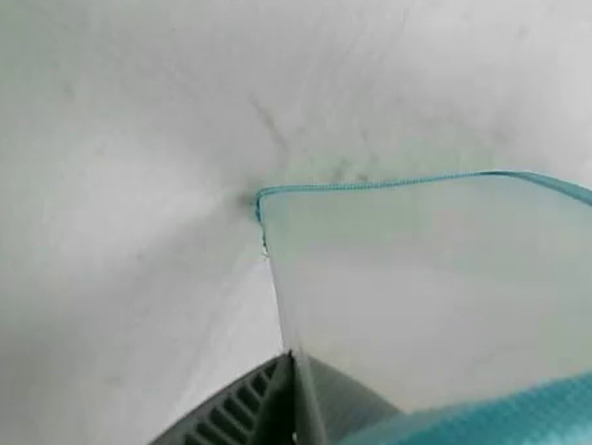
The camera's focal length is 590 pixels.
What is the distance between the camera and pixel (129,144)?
By my estimate, pixel (129,144) is 28.4 cm from the camera.
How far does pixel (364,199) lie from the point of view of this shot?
The distance from the camera to pixel (364,199) comes out to 26.5 cm.
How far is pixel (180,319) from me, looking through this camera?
The camera sees pixel (180,319) at a depth of 28.0 cm.
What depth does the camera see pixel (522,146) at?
Along the camera's viewing axis, pixel (522,146) is 28.3 cm out.
